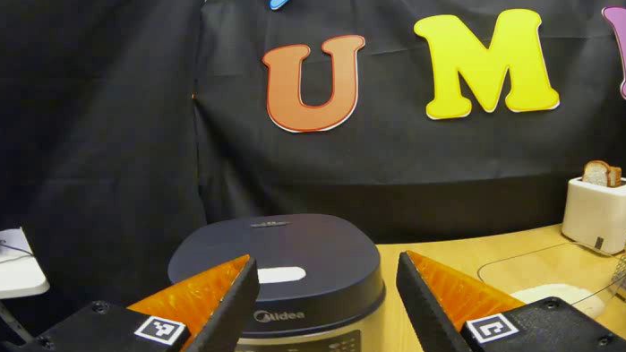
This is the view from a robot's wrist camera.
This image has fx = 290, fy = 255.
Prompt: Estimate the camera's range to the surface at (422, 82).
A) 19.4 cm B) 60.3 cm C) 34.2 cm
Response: B

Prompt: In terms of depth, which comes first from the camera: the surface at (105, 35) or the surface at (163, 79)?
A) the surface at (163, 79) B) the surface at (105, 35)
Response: B

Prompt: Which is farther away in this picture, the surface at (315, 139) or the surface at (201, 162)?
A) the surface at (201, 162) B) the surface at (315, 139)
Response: A

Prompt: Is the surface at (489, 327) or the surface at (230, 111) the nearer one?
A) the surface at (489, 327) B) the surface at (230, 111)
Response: A

